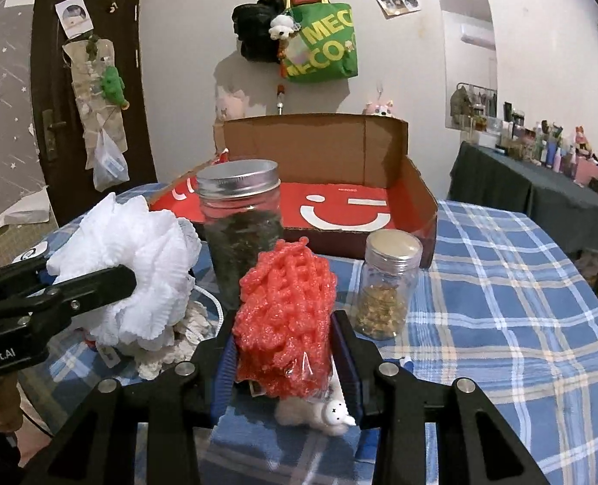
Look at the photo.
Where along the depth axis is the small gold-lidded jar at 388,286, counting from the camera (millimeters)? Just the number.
174
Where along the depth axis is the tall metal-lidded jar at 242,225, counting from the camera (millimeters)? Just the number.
167
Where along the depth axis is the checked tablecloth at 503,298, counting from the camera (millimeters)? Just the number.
218
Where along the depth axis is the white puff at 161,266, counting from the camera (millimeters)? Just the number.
131
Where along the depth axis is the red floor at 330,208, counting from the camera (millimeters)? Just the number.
416
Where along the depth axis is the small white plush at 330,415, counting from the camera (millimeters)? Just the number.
128
